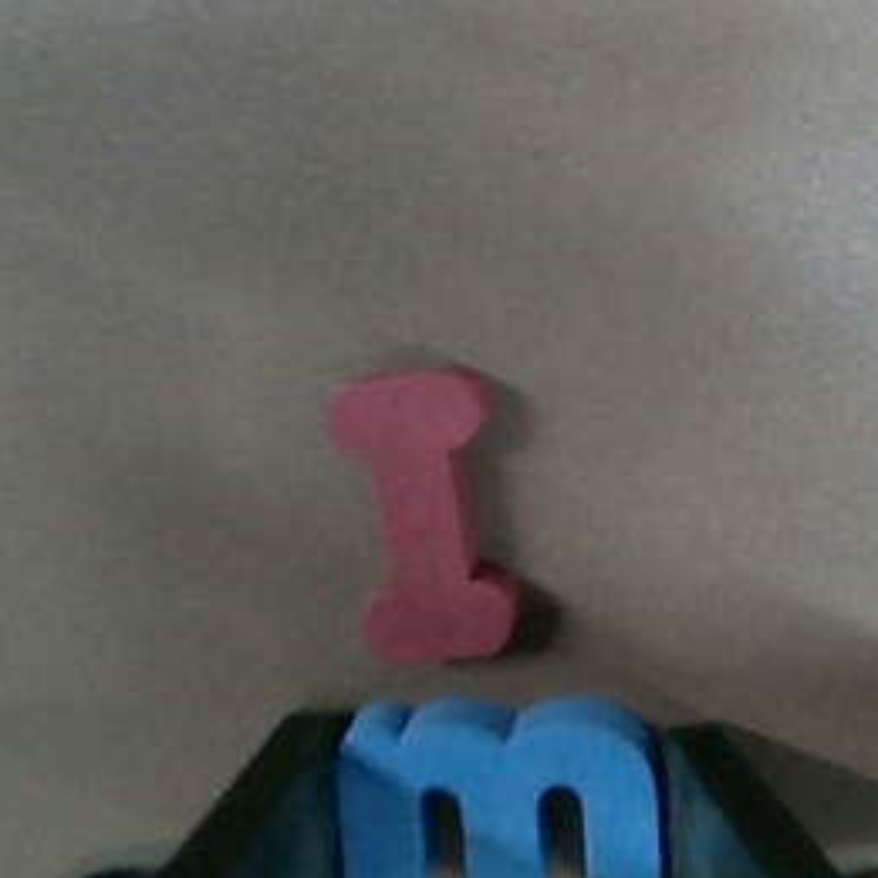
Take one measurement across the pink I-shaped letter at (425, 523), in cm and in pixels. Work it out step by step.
Physical span: about 3.0 cm
Edges: (401, 376), (448, 659)
Apparent span = sqrt((448 - 401)^2 + (659 - 376)^2) = 287 px
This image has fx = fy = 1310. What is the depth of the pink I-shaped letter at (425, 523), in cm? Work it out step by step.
Depth = focal length * physical span / apparent span = 1310 * 3.0 / 287 = 13.7 cm
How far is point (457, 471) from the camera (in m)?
0.138
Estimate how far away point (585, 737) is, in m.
0.137
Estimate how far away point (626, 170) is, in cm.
13.7
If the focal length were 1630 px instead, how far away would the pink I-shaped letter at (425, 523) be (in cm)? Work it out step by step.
Depth = focal length * physical span / apparent span = 1630 * 3.0 / 287 = 17.0 cm
